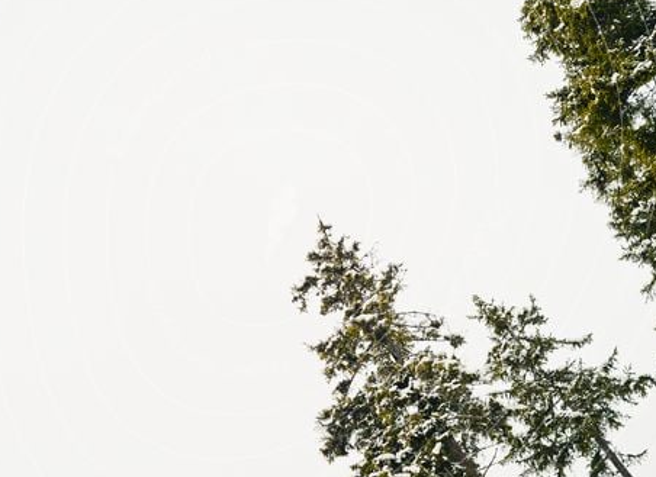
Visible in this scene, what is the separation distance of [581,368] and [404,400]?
5.44 metres

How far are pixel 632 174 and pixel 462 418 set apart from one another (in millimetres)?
5081

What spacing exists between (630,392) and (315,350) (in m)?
7.13

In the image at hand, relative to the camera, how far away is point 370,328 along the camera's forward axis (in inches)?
459

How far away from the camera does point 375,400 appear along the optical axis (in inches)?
420

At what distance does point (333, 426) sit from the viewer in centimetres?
1139

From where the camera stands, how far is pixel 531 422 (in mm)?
12898

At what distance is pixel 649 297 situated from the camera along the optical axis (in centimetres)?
1287

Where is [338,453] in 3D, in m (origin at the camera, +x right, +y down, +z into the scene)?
(0.20, 4.40, 11.59)

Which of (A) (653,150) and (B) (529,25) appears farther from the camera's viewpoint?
(B) (529,25)

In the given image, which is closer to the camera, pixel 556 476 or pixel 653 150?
pixel 653 150

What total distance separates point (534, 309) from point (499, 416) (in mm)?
4060

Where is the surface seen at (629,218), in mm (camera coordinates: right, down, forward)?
(6242, -386, 12600)

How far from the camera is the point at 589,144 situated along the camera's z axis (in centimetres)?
1000

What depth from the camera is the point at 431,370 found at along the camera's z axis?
10.5 metres

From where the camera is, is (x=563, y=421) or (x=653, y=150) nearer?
(x=653, y=150)

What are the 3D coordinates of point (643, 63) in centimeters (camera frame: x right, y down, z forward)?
(432, -240, 843)

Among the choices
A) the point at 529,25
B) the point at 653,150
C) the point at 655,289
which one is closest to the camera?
the point at 653,150

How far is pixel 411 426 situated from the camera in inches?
394

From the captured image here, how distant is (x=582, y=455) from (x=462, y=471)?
13.9 ft

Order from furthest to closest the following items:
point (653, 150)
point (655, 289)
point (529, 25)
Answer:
point (655, 289) > point (529, 25) > point (653, 150)

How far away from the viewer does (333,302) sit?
12.7 metres

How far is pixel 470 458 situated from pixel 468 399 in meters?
1.05
